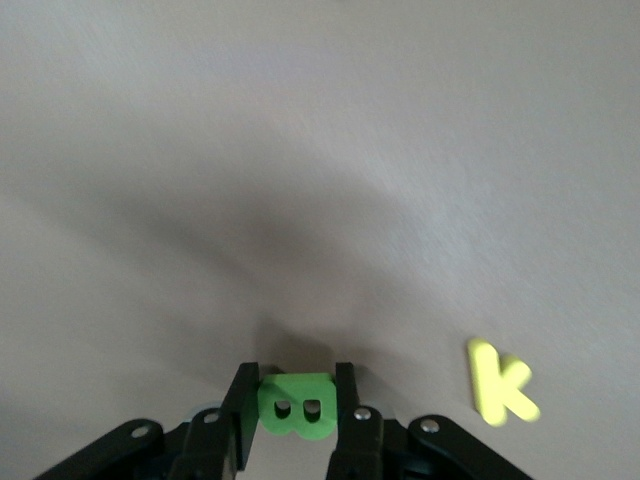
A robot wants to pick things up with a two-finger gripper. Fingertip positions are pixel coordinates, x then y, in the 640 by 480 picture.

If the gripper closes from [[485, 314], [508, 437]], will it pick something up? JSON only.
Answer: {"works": true}

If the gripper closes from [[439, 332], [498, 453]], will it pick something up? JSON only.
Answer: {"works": false, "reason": "slips"}

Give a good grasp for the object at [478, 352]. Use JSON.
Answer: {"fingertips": [[445, 387], [551, 365]]}

